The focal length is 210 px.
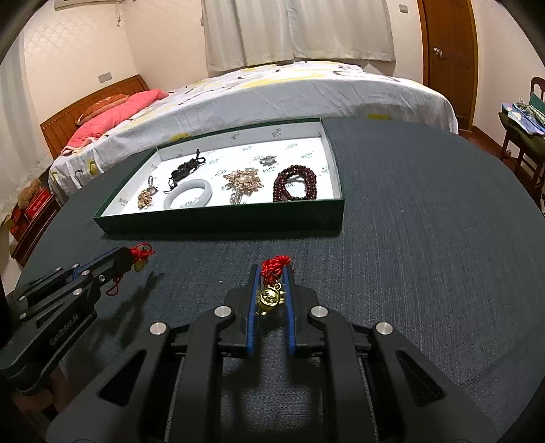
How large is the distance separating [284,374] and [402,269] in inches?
4.70

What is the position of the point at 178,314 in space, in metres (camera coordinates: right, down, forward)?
(-0.076, 0.078, 0.149)

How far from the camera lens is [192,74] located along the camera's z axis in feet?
5.209

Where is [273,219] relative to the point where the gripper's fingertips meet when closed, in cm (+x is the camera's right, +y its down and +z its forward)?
(0.0, -3.6, 5.4)

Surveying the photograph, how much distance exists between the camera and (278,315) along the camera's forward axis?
139mm

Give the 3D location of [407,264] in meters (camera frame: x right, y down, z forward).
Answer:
(0.113, 0.037, 0.144)

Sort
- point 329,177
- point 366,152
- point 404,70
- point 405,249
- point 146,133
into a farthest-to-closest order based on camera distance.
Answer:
point 404,70 → point 146,133 → point 366,152 → point 329,177 → point 405,249

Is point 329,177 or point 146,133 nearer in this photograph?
point 329,177

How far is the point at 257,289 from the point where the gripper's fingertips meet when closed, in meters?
0.032

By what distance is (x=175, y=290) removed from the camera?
0.166 m

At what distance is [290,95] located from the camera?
0.465 m

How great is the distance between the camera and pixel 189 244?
0.203m

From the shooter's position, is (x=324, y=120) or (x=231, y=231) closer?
(x=231, y=231)

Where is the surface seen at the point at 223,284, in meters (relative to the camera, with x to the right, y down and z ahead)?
(-0.040, 0.053, 0.164)

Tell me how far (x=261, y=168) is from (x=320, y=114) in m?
0.307

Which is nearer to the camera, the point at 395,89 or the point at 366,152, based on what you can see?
the point at 366,152

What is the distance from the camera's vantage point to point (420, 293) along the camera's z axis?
0.124 meters

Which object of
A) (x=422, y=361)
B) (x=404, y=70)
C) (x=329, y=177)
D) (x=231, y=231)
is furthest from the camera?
(x=404, y=70)

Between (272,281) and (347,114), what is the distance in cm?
49.5

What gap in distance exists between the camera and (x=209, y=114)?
52.4 centimetres

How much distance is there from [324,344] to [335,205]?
0.393ft

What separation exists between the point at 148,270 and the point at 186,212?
7.6cm

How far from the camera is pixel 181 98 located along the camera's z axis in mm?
798

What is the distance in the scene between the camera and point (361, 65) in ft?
4.367

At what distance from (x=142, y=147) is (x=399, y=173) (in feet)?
2.440

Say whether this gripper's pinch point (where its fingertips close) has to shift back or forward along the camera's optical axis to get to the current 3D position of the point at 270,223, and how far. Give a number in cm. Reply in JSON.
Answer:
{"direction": "forward", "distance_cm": 5.8}

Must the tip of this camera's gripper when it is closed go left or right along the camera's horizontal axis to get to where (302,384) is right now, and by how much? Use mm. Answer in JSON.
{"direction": "right", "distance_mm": 18}
